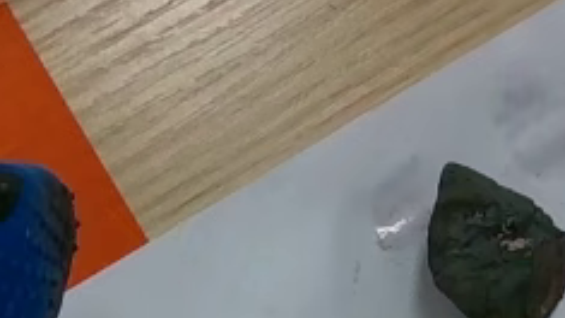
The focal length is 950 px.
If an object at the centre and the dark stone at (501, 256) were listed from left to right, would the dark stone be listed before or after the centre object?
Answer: after
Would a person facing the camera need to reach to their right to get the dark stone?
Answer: no
